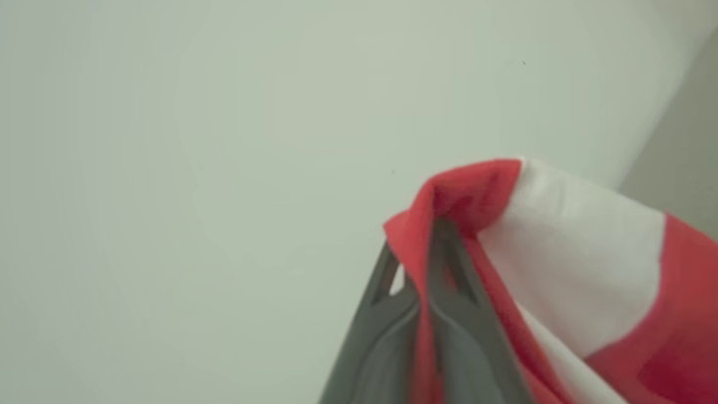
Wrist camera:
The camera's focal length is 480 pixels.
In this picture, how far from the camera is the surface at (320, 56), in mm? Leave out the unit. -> 553
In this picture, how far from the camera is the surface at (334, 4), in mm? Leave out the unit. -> 566
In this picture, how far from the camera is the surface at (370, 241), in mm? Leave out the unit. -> 547
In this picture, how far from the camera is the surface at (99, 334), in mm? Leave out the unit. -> 436
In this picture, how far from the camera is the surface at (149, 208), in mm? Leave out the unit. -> 464
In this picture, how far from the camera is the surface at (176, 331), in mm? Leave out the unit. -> 462
